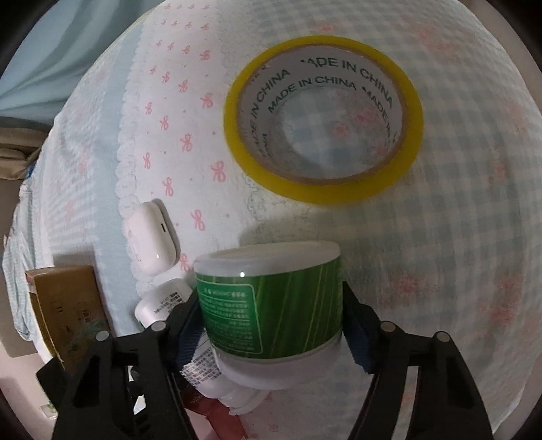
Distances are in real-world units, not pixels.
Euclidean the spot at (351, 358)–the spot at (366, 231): 87 millimetres
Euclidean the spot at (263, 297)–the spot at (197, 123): 136 millimetres
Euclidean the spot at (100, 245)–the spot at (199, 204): 164 millimetres
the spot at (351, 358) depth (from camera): 115 millimetres
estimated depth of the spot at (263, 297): 66 millimetres
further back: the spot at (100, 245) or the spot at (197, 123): The spot at (100, 245)
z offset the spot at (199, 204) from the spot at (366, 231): 30 millimetres
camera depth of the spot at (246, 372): 69 millimetres
